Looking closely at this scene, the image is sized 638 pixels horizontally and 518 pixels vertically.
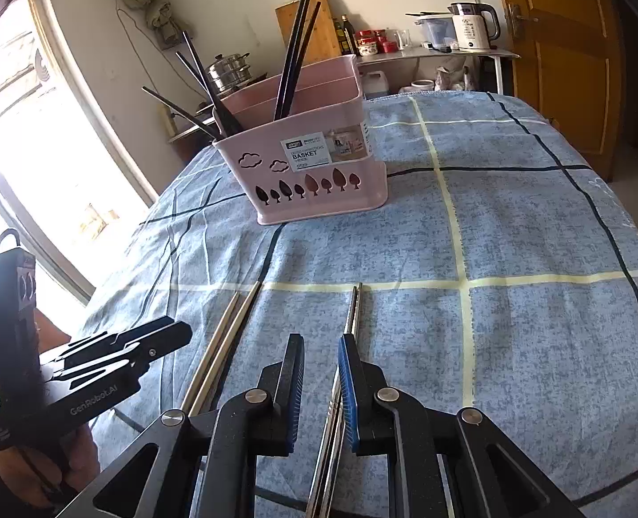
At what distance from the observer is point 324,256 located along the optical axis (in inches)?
9.34

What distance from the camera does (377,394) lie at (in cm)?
7.6

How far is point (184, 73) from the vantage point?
1336 millimetres

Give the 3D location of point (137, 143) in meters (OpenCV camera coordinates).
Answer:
(-0.977, -0.641, 1.148)

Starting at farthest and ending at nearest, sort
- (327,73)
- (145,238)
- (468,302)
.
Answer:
(145,238) > (327,73) > (468,302)

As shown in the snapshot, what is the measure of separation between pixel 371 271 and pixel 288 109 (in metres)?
0.170

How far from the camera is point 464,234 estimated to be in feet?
0.656

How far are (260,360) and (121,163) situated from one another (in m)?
1.526

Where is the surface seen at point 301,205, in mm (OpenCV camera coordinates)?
(-19, -56, 281)

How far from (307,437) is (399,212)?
7.80 inches

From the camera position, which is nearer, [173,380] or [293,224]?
[173,380]

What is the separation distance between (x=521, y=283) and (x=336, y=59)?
270mm

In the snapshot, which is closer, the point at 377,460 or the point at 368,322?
the point at 377,460

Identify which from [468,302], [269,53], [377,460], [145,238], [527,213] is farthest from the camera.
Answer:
[269,53]

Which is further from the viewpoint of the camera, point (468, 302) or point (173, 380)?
point (173, 380)

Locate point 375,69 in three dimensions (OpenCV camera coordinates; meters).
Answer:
(0.308, -1.049, 1.217)

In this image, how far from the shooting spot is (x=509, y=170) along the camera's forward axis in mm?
234

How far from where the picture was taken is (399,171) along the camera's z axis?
0.289 metres

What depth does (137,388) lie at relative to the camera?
0.116 meters

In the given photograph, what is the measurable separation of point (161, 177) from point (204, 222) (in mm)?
1304

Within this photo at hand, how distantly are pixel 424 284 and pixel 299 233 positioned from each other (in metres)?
0.132

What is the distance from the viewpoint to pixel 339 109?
195 millimetres

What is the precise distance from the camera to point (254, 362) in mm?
187
